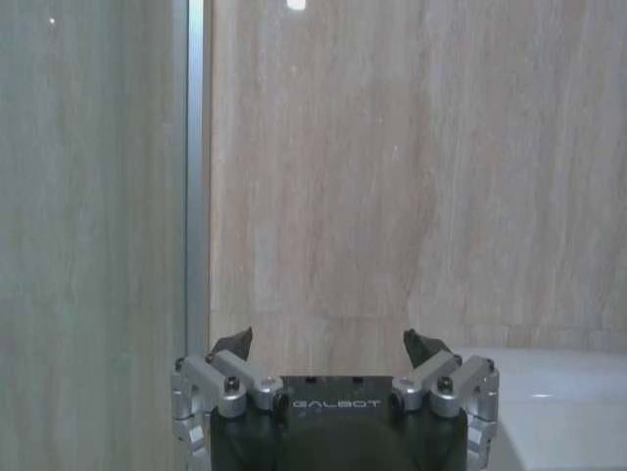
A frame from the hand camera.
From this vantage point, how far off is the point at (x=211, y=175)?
54.2cm
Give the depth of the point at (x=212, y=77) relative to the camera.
53.5cm
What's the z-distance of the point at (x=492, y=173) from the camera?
58.6cm
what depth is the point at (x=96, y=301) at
53.9cm
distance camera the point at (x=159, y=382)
55.3cm
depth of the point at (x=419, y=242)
58.6cm
